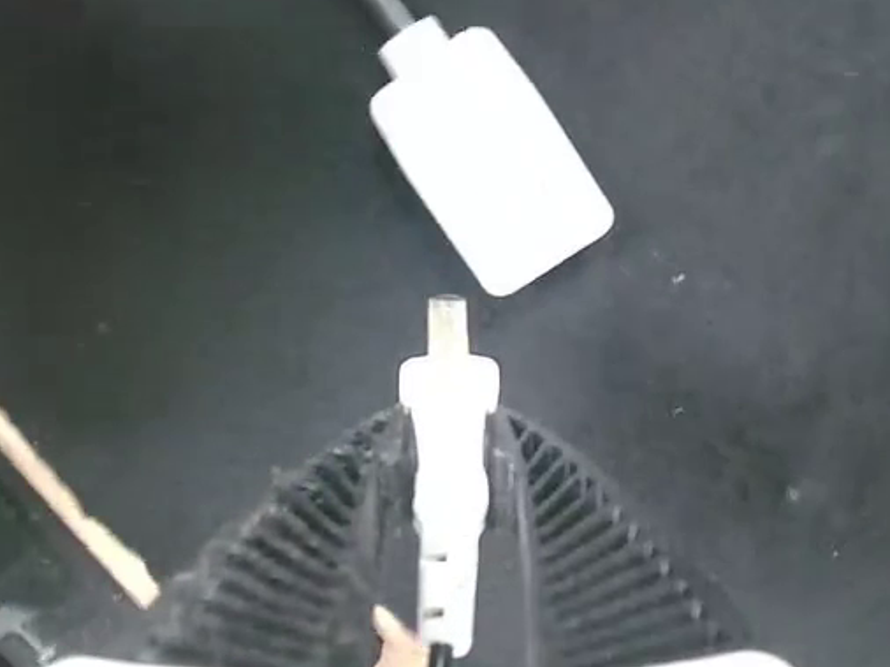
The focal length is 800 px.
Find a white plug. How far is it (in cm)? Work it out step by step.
Position in the image: (477, 141)
Edge pixels: (402, 30), (558, 262)
Size in pixels = sqrt((558 - 402)**2 + (262 - 30)**2) = 280 px
True size ~ 6.0 cm
Depth = focal length * true size / size in pixels = 800 * 6.0 / 280 = 17.1 cm
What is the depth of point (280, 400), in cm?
19.7
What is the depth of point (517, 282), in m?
0.180
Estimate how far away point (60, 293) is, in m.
0.187
